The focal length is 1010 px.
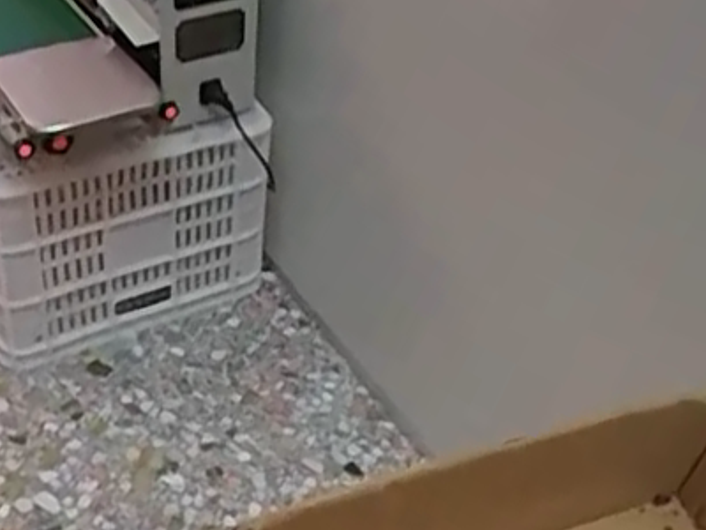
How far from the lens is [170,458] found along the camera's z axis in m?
1.34

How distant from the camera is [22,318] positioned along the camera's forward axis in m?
1.39

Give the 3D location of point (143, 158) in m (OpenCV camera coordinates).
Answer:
(-0.278, -0.142, 1.339)

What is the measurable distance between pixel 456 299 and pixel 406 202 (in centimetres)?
16.4

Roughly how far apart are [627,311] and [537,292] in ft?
0.39

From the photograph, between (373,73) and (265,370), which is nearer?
(373,73)

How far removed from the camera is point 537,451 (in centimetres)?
78.8

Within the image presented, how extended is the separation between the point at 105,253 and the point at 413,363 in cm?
46.4

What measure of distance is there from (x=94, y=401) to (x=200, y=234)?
275 mm

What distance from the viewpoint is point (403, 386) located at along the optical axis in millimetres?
1514

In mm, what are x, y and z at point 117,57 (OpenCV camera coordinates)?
(-283, -249, 1202)

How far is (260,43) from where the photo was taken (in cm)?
135.5

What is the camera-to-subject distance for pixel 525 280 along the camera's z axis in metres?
1.18

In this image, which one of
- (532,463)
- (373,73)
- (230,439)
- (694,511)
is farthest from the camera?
(230,439)

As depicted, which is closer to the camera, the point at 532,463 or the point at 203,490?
the point at 532,463

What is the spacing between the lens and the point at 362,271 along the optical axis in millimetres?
1409

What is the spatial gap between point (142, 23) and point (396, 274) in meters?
0.47

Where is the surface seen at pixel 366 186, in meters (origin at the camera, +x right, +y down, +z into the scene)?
(0.017, -0.099, 1.278)

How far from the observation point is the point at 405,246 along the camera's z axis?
1.30 metres

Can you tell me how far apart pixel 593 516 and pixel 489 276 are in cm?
38.8

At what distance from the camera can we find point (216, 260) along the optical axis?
1.51m

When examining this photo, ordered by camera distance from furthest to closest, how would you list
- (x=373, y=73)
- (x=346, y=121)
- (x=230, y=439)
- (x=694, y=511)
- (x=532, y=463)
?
1. (x=230, y=439)
2. (x=346, y=121)
3. (x=373, y=73)
4. (x=694, y=511)
5. (x=532, y=463)
